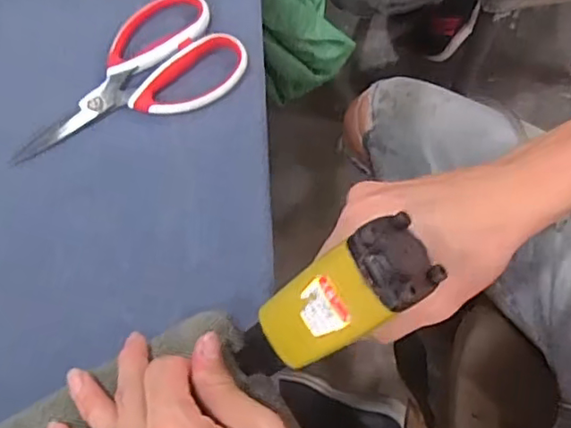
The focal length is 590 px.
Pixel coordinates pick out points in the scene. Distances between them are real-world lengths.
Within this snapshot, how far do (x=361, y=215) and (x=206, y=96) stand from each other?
180 millimetres

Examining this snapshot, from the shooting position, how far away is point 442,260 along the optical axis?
1.018 ft

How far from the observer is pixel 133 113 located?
1.479 ft

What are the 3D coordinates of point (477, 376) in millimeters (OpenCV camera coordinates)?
(184, 157, 560)

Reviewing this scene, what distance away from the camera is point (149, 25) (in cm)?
47.8

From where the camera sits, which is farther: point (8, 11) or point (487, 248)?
point (8, 11)

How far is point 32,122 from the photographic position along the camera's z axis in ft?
1.468

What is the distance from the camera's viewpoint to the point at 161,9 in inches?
19.00

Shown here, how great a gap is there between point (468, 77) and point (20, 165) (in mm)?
1146

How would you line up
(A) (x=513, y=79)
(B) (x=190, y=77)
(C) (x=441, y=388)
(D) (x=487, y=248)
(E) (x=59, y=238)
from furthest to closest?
(A) (x=513, y=79)
(C) (x=441, y=388)
(B) (x=190, y=77)
(E) (x=59, y=238)
(D) (x=487, y=248)

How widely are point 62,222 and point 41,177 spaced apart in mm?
39

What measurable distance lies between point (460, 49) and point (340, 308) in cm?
117.9

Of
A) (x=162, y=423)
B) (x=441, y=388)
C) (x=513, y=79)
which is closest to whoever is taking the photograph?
(x=162, y=423)

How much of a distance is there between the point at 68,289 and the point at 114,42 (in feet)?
0.649

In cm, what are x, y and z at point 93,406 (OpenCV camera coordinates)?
(-10.5, 10.6, 32.0)

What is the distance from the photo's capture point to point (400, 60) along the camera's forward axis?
1.347 m

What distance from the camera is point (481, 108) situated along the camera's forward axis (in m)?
0.559

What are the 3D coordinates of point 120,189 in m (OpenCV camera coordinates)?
(-0.119, -0.017, 0.429)

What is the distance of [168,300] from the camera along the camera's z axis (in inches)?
15.63

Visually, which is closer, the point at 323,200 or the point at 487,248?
the point at 487,248

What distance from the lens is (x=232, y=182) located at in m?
0.433

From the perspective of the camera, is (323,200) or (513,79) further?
(513,79)

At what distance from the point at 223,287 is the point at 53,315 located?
0.116m
